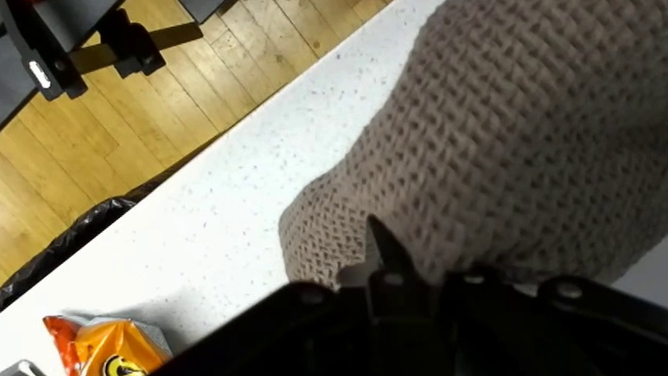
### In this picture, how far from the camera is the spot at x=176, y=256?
421 mm

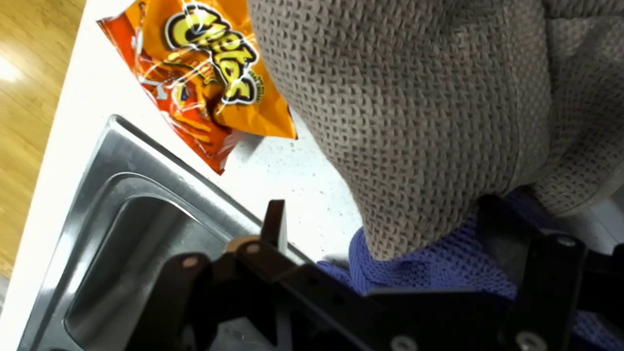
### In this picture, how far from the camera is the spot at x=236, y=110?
186 mm

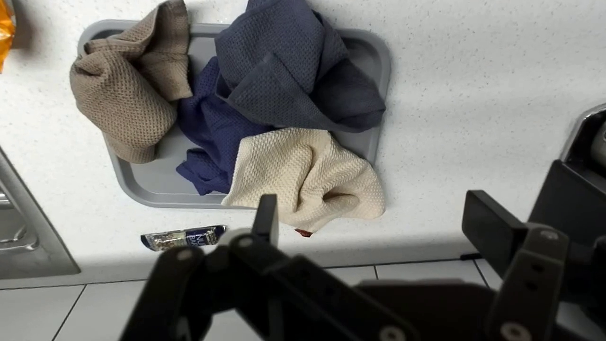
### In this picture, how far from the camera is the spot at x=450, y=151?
566 mm

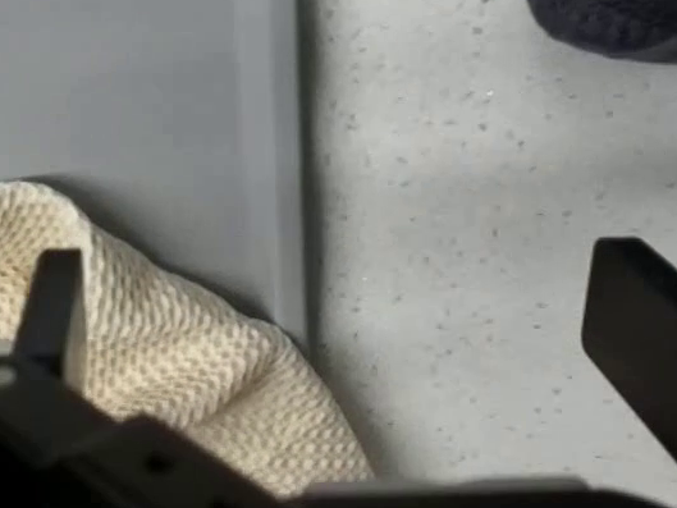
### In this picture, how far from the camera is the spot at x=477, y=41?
320 mm

